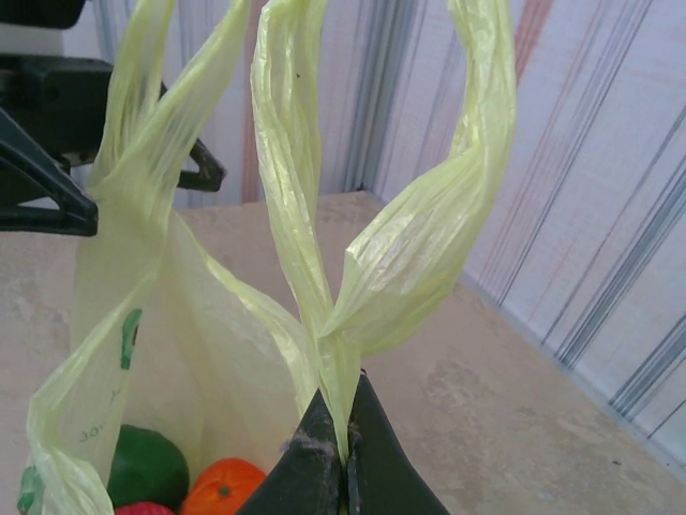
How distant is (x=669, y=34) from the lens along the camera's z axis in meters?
0.435

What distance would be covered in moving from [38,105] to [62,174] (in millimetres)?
51

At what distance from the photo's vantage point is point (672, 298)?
1.525 ft

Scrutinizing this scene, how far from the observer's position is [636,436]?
0.501 metres

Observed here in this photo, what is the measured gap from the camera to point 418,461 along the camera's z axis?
416mm

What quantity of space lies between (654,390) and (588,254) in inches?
6.83

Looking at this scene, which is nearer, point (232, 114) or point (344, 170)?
point (232, 114)

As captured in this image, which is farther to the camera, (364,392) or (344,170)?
(344,170)

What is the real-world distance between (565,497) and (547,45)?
1.747ft

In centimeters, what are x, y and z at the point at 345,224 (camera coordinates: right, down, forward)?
(1.0, -5.6, 78.2)

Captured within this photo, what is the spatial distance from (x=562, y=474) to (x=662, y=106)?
1.316 ft

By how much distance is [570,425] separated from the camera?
0.479 meters

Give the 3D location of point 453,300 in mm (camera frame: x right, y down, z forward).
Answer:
(171, 70, 638)

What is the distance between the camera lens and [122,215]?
202 millimetres

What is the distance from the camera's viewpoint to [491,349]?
564 mm

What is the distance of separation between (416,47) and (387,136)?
0.587ft

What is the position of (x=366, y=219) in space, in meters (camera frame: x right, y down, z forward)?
(0.049, -0.068, 0.809)

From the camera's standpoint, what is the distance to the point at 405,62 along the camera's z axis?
79.3 centimetres

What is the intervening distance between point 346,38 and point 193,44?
276 millimetres

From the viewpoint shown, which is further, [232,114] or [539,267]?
[232,114]

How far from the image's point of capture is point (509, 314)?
0.655 metres

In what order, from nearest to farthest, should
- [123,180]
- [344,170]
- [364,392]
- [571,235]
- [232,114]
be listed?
[364,392], [123,180], [571,235], [232,114], [344,170]

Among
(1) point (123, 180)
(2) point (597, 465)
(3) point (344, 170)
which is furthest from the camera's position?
(3) point (344, 170)
